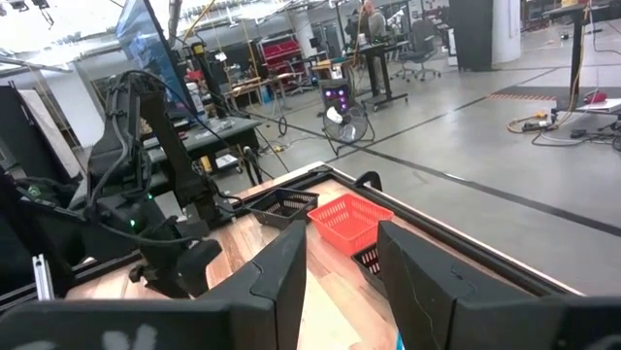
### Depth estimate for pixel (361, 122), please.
Roughly 387.5 cm

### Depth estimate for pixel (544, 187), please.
Roughly 213.4 cm

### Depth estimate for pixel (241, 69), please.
Roughly 487.9 cm

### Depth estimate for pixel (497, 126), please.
Roughly 326.4 cm

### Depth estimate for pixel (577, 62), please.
Roughly 301.0 cm

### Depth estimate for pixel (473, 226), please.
Roughly 194.8 cm

